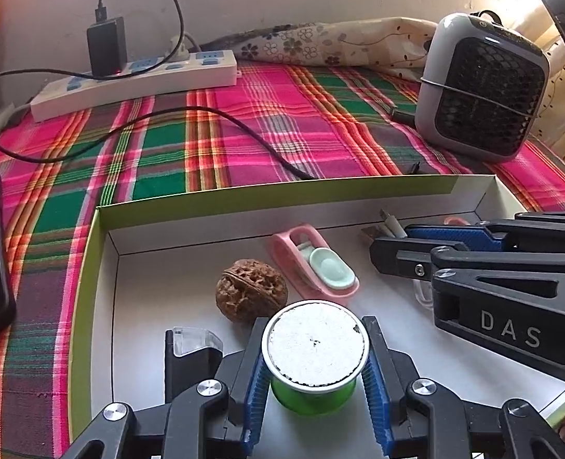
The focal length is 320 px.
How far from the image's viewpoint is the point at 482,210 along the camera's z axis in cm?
19.4

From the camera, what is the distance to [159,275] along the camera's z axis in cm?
15.1

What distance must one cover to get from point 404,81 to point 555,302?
44.3cm

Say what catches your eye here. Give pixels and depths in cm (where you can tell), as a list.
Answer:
- plaid cloth (232, 142): 24.2 cm
- green-rimmed box (99, 287): 12.5 cm
- small green tub (312, 399): 9.3 cm
- wrinkled walnut (251, 290): 12.3 cm
- mint-green insert (315, 267): 13.5 cm
- clear cap (192, 341)

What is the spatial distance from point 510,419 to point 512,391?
0.294 feet

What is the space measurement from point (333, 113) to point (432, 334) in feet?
0.755

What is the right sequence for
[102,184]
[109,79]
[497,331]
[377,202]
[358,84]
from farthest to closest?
1. [358,84]
2. [109,79]
3. [102,184]
4. [377,202]
5. [497,331]

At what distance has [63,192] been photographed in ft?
0.636

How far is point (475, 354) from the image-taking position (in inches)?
5.06

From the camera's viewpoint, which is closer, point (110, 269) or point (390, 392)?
point (390, 392)

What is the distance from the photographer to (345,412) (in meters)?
0.111

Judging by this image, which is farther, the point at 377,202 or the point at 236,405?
the point at 377,202

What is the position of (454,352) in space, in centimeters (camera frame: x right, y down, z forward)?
(8.1, 5.9, 12.9)

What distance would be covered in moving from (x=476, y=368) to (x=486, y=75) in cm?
22.9

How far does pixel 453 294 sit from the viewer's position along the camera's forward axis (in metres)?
0.083

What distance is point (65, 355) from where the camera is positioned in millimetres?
118

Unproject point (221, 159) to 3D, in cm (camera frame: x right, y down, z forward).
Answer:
(-4.4, -5.0, 22.1)

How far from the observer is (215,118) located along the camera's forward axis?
271 millimetres
